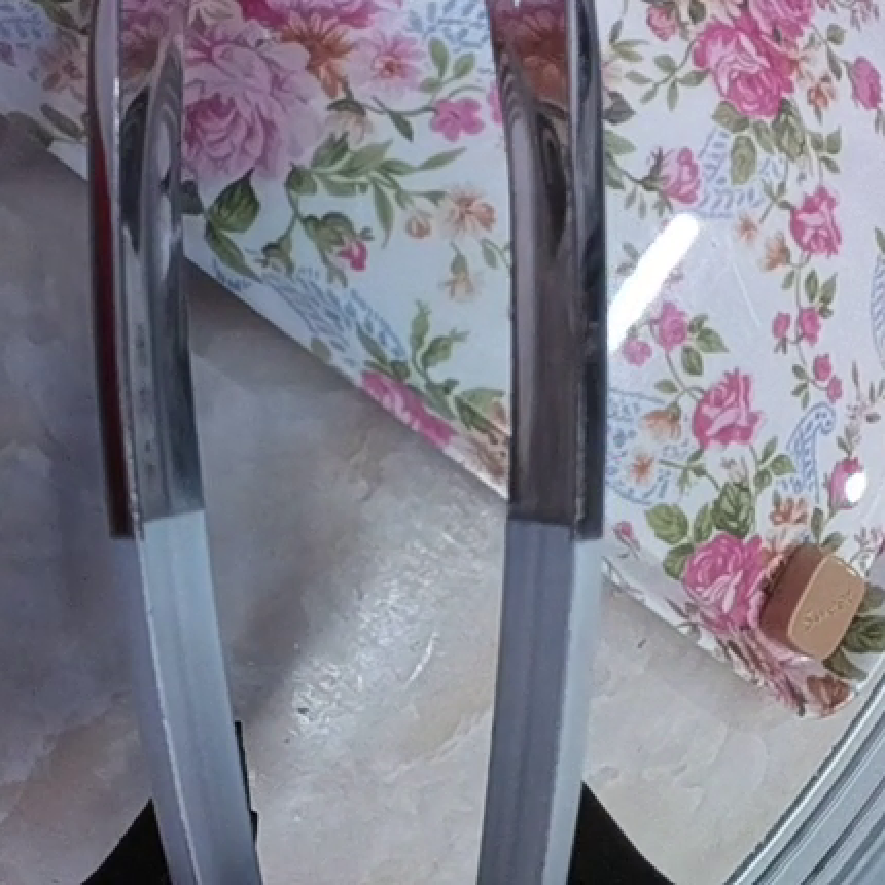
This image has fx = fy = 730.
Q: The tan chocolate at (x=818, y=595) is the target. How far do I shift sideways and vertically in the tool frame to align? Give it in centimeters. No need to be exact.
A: 11 cm to the right / 2 cm down.
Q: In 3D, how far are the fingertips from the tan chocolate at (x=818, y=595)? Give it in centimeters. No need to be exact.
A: About 12 cm.
